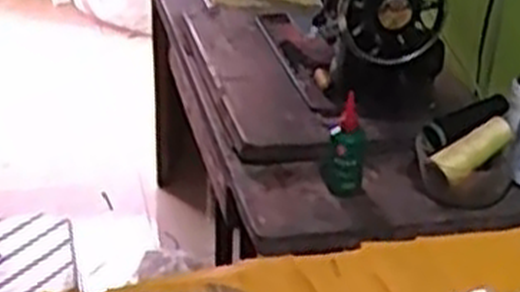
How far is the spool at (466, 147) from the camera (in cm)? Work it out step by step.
Endpoints: (442, 172), (507, 120)
Actual size ≈ 9.7 cm
Apparent size = √((507 - 442)² + (172 - 120)²) = 83 px
Focal length ≈ 990 px
Depth = focal length · actual size / apparent size = 990 · 9.7 / 83 = 115.7 cm
